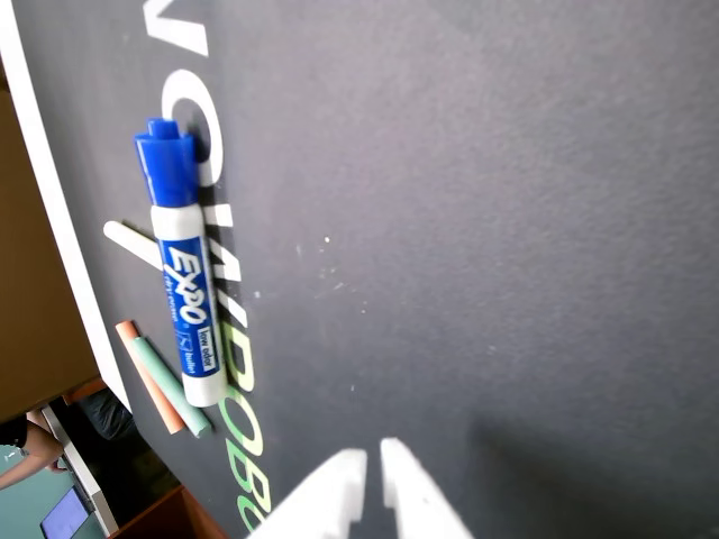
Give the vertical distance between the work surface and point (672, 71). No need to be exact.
Around 0 centimetres.
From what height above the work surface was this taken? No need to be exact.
Around 7 centimetres.
